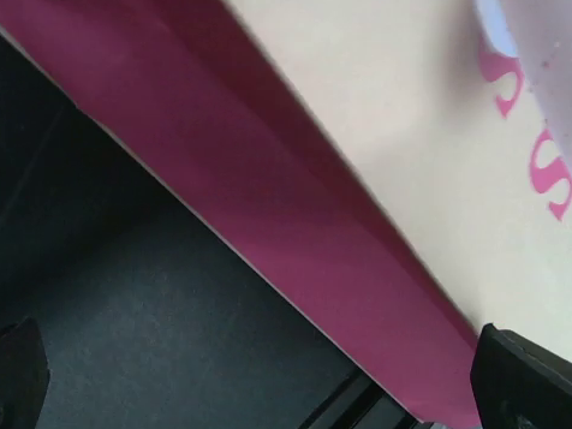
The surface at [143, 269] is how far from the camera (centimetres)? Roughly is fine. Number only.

16

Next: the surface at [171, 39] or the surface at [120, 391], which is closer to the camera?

surface at [171, 39]

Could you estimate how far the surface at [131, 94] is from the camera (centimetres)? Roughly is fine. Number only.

11

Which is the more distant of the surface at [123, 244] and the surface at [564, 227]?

surface at [123, 244]

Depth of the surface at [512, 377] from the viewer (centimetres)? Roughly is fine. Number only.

8

